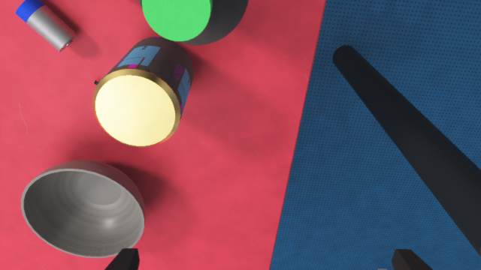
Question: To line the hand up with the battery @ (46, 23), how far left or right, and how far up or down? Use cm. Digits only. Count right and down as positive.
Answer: (-19.5, -2.5)

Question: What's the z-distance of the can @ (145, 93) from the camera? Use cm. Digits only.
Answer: 27.7

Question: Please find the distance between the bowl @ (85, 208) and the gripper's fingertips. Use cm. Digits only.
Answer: 43.2

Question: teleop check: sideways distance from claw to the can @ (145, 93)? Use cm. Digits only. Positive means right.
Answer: -8.5

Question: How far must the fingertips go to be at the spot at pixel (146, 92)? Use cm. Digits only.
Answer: 20.0

